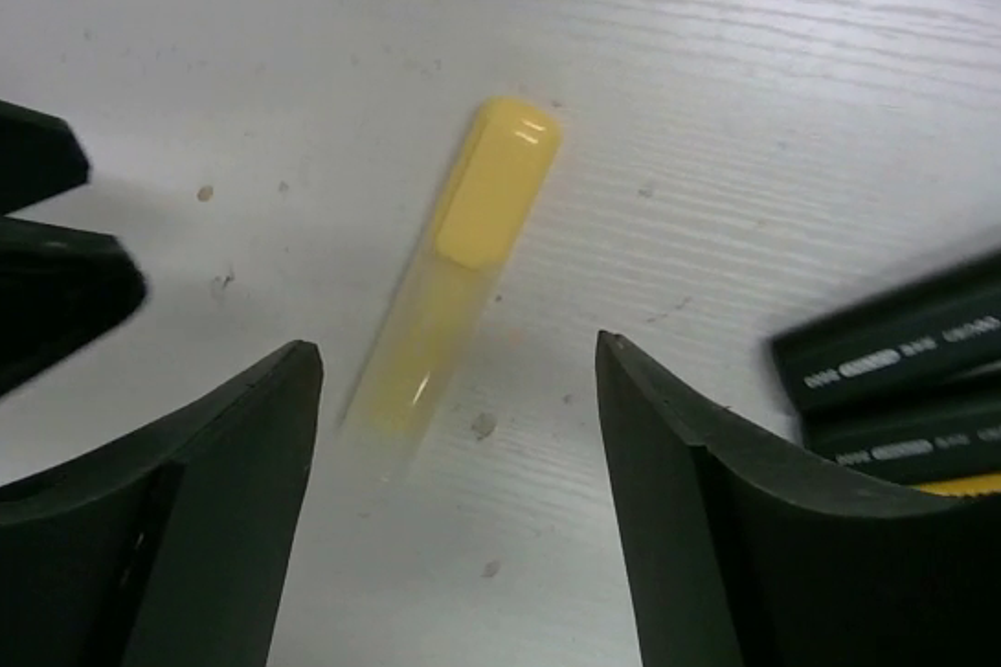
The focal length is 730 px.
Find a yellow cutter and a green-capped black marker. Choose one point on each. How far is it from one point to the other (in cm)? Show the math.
Yellow cutter: pixel (509, 147), depth ~ 18.9 cm
Green-capped black marker: pixel (990, 309), depth ~ 18.2 cm
Gap across the image ~ 12.8 cm
Depth gap = 18.9 - 18.2 = 0.7 cm
Total distance = sqrt(gap across the image**2 + depth gap**2) = sqrt(12.8**2 + 0.7**2) = 12.8 cm
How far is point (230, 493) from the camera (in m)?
0.096
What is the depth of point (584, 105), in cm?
20.0
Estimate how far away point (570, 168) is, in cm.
20.3
